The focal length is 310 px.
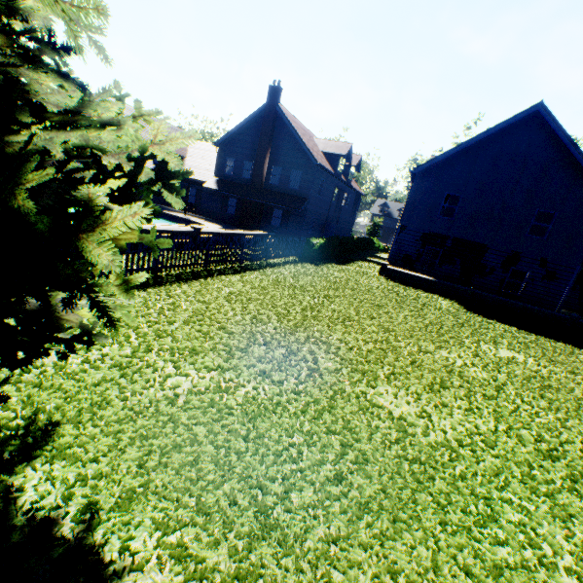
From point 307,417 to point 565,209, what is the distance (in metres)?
21.3

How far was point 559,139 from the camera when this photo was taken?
58.5 ft

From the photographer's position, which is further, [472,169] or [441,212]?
[441,212]

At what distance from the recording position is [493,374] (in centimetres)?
828

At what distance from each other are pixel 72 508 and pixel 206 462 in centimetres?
127

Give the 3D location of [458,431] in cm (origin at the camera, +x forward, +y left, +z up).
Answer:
(539, -288, -242)

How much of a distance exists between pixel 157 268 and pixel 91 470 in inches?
290

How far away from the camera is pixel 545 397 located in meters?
7.59

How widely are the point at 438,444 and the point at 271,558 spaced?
3290 millimetres

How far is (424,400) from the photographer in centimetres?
618

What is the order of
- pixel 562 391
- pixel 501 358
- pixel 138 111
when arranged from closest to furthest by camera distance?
pixel 138 111, pixel 562 391, pixel 501 358

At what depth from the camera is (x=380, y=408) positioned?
541 centimetres

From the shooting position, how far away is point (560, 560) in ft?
11.4

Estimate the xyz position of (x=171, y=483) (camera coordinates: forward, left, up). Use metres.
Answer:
(3.13, 1.23, -1.97)

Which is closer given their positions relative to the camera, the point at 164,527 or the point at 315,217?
the point at 164,527

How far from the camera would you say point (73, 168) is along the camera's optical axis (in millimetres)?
2363

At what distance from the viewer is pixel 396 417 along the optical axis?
5.30 metres

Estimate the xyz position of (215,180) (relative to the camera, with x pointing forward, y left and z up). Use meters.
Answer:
(30.44, 7.42, 10.78)

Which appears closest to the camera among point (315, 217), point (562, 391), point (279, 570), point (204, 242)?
point (279, 570)

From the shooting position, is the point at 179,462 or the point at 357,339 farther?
the point at 357,339

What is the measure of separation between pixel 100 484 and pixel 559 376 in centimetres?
1199

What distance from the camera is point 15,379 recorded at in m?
4.03

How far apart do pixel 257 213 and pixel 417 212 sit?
14.0m
